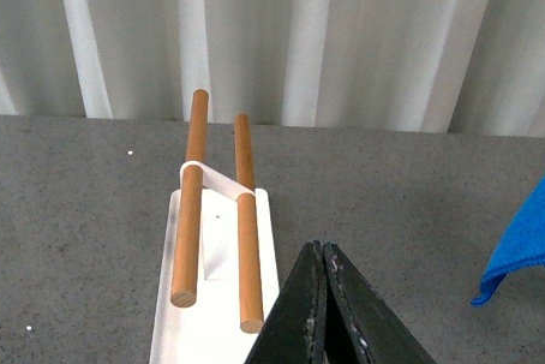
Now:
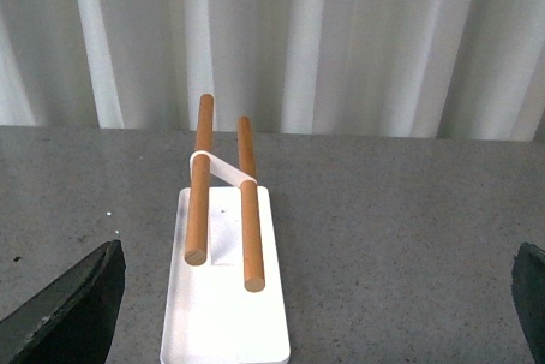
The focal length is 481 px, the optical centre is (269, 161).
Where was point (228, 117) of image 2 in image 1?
[225, 108]
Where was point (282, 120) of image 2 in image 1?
[283, 112]
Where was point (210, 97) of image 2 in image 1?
[204, 93]
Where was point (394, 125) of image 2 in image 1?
[404, 118]
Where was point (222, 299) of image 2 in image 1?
[216, 322]
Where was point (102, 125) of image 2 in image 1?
[89, 115]
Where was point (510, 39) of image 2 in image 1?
[533, 28]
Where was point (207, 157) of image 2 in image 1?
[199, 169]
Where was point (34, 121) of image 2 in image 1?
[14, 109]
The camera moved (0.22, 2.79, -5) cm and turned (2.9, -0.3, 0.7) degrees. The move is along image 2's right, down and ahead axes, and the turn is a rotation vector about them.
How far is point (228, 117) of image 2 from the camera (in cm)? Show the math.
Same point in image 1: (225, 108)
Lens distortion: small
Without the rotation = (225, 108) rotated by (-2.9, 0.3, -0.7) degrees = (227, 133)
Shift in y = 133 - 117 = 16 px
Pixels from centre = 133 - 161 = -28 px
Depth = (focal length * move down - pixels from centre * move ahead) / shift = (481 * 2.79 - (-28) * (-5)) / 16 = (1341.99 - 140) / 16 = 1201.99 / 16 = 75.1 cm
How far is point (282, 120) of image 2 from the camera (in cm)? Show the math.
Same point in image 1: (283, 112)
Lens distortion: small
Without the rotation = (283, 112) rotated by (-2.9, 0.3, -0.7) degrees = (285, 136)
Shift in y = 136 - 120 = 16 px
Pixels from centre = 136 - 161 = -25 px
Depth = (focal length * move down - pixels from centre * move ahead) / shift = (481 * 2.79 - (-25) * (-5)) / 16 = (1341.99 - 125) / 16 = 1216.99 / 16 = 76.1 cm
